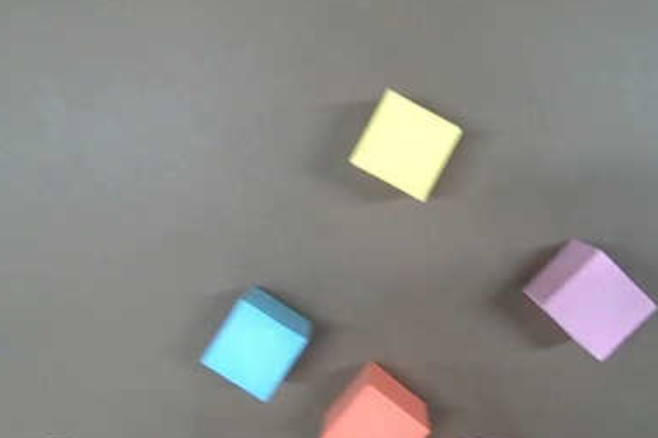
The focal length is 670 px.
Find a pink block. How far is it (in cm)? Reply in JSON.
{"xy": [582, 291], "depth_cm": 50.2}
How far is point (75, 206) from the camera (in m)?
0.571
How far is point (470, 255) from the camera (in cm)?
56.4
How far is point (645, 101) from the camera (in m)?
0.543
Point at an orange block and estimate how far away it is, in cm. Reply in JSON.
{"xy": [374, 426], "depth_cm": 52.2}
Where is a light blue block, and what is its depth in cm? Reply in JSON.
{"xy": [264, 336], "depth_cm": 51.9}
